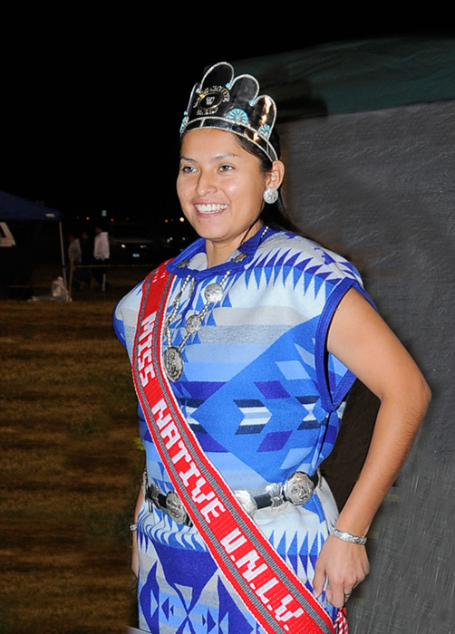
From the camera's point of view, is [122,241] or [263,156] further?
[122,241]

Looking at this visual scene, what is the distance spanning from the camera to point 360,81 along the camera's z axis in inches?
91.4

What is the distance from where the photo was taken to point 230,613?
161 cm

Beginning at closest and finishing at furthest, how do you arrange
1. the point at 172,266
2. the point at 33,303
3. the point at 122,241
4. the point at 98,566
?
the point at 172,266
the point at 98,566
the point at 33,303
the point at 122,241

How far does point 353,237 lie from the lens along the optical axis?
246 centimetres

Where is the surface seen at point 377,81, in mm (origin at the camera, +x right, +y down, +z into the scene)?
(416, -655, 2299)

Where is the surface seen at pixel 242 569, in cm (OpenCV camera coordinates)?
(3, 49, 160)

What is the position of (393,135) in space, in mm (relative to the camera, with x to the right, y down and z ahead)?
(465, -508, 2316)

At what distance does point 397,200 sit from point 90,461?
3.99 metres

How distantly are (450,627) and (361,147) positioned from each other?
138 centimetres

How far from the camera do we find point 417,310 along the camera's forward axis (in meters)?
2.35

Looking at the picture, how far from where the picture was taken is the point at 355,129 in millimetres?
2393

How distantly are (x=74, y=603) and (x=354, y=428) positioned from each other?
201cm

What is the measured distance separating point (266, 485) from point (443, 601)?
1012 millimetres

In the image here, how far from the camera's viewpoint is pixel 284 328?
153 cm

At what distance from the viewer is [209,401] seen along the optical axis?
1599 millimetres

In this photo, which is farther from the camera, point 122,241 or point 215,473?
point 122,241

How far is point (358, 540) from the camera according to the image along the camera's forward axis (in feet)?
4.94

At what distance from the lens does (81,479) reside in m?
5.44

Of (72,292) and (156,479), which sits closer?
(156,479)

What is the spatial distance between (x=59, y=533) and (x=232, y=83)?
3.53m

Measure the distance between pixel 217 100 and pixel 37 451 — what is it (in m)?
4.70

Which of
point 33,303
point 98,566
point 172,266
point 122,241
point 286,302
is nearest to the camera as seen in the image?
point 286,302
